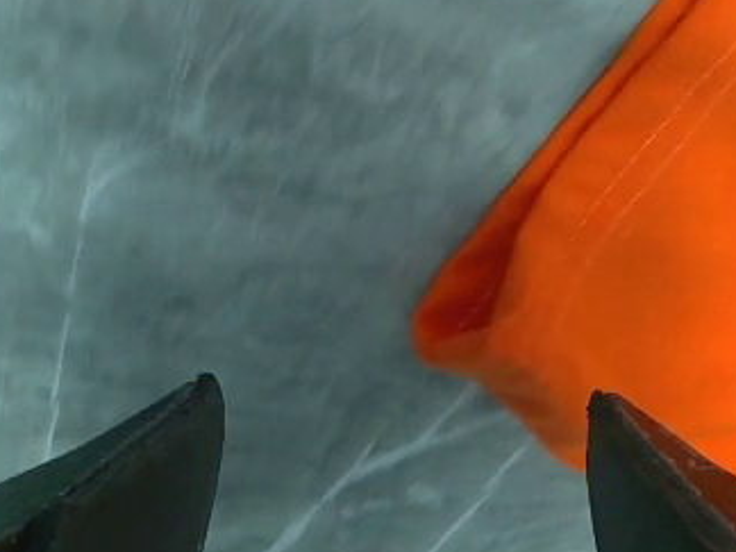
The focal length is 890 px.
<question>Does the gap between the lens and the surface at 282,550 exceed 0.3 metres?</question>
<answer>no</answer>
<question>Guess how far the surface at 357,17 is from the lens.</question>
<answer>Estimated at 0.145 metres.</answer>
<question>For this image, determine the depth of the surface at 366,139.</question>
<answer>It's 0.153 metres away.</answer>
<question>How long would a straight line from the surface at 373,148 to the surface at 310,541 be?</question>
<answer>The distance is about 0.082 metres.</answer>
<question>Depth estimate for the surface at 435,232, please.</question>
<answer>It's roughly 0.163 metres from the lens.</answer>
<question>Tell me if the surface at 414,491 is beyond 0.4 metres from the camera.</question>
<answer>no</answer>
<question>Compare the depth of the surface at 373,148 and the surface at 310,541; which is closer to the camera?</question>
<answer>The surface at 373,148 is the nearer one.</answer>
